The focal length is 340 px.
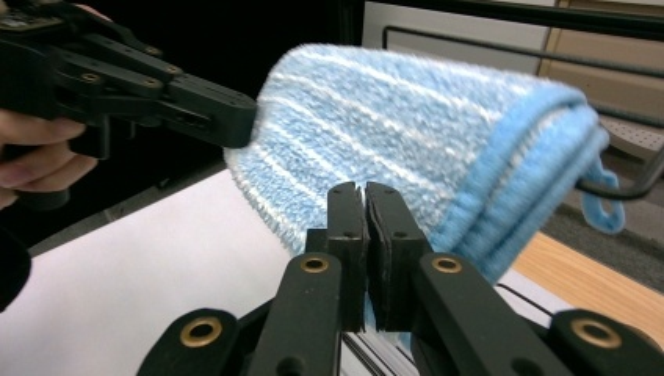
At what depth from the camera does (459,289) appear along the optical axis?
6.1 centimetres

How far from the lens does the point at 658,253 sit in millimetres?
1084

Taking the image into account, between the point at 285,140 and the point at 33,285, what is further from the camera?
the point at 33,285

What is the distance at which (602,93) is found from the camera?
1110 millimetres

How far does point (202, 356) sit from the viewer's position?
4.9cm

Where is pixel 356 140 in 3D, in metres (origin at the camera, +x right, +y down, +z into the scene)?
(0.011, -0.021, 0.150)

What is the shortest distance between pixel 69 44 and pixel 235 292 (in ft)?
0.988

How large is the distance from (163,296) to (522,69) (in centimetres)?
134.3

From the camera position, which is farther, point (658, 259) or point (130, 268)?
point (658, 259)

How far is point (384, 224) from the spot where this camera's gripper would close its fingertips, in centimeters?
3.2

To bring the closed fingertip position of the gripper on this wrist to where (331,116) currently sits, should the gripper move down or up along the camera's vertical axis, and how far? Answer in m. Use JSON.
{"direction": "up", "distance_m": 0.040}

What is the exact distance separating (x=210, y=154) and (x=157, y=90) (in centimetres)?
161.1

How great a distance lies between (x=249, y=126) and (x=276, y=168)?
0.026 metres

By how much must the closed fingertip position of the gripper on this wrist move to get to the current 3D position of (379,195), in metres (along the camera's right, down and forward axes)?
(0.005, -0.004, -0.015)

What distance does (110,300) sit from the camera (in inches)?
15.77

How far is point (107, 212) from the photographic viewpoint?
1489 millimetres

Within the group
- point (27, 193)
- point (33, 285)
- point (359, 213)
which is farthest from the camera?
point (33, 285)

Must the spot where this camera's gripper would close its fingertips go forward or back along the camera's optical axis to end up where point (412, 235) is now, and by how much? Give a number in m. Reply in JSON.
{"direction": "back", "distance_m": 0.037}

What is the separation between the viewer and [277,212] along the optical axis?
158mm

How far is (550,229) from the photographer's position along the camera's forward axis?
1.206 m

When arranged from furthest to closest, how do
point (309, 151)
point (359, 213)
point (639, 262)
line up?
point (639, 262) > point (309, 151) > point (359, 213)

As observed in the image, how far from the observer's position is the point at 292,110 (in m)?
0.175

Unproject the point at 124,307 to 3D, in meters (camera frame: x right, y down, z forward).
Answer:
(-0.240, 0.139, 0.391)

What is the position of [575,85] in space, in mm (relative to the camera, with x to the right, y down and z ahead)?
(838, -351, 1159)

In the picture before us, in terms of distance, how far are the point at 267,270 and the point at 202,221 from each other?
0.143 m

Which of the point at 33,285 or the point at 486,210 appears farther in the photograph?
the point at 33,285

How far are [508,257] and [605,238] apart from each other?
1.357 m
